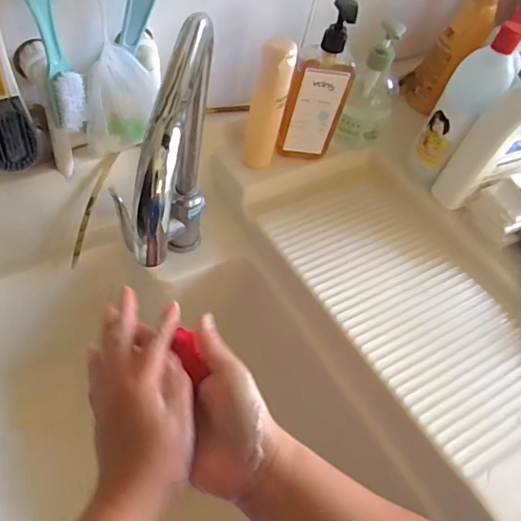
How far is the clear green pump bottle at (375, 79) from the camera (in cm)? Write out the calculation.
Endpoints: (403, 24), (351, 148)
Physical span ≈ 17.5 cm
Apparent span = √((403 - 351)² + (148 - 24)²) = 134 px
Focal length ≈ 490 px
Depth = focal length · physical span / apparent span = 490 · 17.5 / 134 = 64.0 cm
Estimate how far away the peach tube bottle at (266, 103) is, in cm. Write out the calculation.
Endpoints: (283, 38), (254, 169)
Physical span ≈ 16.1 cm
Apparent span = √((283 - 254)² + (169 - 38)²) = 134 px
Depth = focal length · physical span / apparent span = 490 · 16.1 / 134 = 58.9 cm
